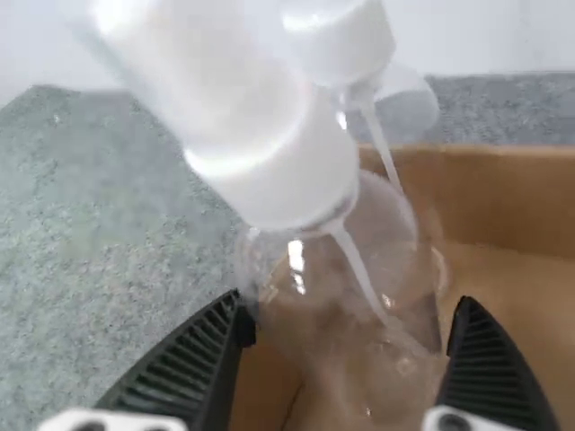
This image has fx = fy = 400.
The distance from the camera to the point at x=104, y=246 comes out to 25.1 centimetres.
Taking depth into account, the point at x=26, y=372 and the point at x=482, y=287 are 21.8 centimetres apart.
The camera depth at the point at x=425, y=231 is 16.7 centimetres.
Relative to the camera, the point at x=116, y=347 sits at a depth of 19.6 centimetres.
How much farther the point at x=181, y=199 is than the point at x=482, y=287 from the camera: 9.9 centimetres.
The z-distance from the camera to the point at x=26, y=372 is 20.2 centimetres.
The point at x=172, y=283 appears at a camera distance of 21.3 centimetres.
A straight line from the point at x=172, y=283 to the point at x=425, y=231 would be 13.0 centimetres long.
